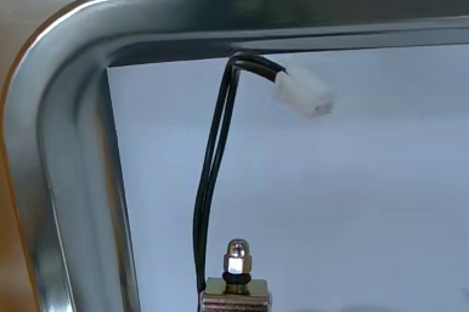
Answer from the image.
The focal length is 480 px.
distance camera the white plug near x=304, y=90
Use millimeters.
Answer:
150 mm
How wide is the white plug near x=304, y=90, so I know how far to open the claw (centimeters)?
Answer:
1.2 cm
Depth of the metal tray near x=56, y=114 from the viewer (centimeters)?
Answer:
12.6 cm
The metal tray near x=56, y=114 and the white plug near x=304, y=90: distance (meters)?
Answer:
0.073 m
